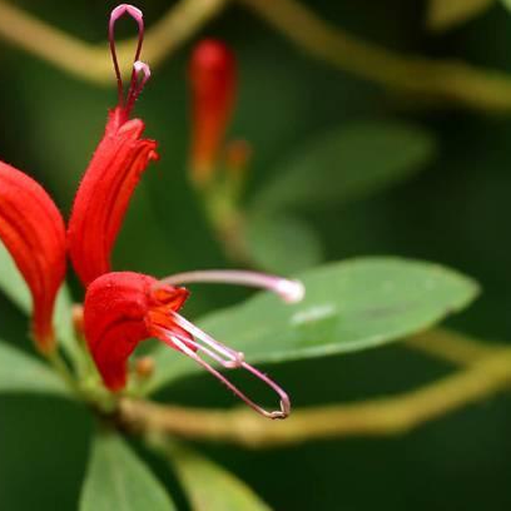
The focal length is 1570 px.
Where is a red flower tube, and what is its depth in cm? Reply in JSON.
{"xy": [110, 172], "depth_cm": 18.3}
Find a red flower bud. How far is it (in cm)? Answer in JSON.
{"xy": [211, 103], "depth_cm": 24.6}
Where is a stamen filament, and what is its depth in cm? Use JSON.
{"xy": [243, 279], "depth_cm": 17.6}
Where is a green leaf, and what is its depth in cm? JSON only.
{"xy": [332, 312], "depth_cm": 19.5}
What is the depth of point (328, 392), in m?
0.32
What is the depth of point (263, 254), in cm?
24.6
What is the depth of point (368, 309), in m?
0.19
